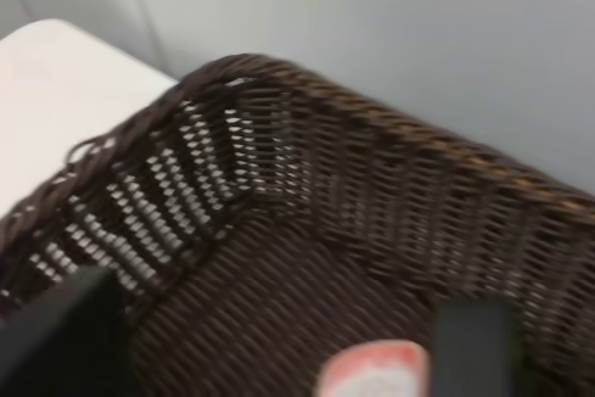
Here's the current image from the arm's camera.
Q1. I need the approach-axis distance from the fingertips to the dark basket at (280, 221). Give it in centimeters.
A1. 31.6 cm.

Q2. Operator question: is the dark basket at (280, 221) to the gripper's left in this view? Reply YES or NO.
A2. YES.

